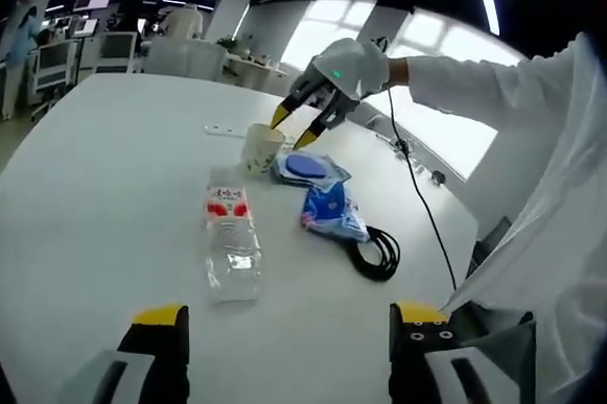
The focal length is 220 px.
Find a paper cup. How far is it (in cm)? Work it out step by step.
Location: (264, 142)
Edges: (245, 144), (275, 157)
Span in pixels = sqrt((275 - 245)**2 + (157 - 144)**2) = 33 px
Actual span ~ 5.3 cm
Depth = focal length * actual span / span in pixels = 220 * 5.3 / 33 = 35.3 cm
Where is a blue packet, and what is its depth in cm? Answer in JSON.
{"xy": [343, 222], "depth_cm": 31.9}
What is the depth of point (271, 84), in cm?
304.6
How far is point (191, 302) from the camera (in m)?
0.18
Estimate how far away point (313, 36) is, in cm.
310.5
